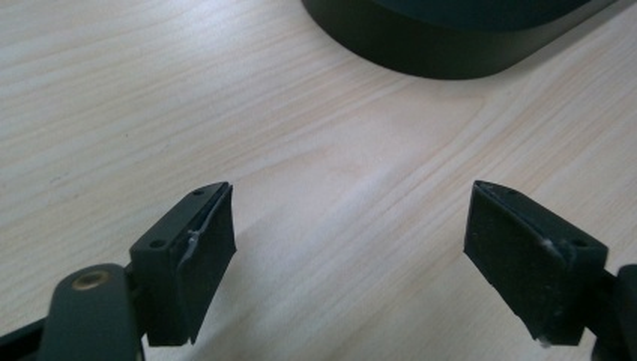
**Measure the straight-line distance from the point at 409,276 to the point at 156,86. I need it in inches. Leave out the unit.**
5.3

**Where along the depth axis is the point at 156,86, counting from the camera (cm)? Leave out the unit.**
14.5

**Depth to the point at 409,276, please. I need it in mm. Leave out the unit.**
122

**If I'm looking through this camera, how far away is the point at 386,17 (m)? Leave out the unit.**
0.142

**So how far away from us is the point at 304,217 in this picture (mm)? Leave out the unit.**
127

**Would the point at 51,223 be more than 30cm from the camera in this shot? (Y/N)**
N

